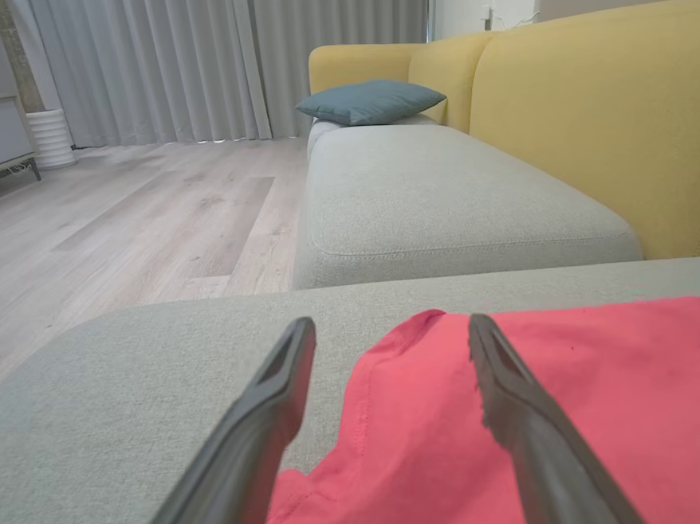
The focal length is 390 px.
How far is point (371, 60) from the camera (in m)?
2.46
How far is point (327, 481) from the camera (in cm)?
18.7
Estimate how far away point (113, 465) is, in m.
0.22
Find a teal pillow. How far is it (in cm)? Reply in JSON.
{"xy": [373, 103], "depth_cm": 151.6}
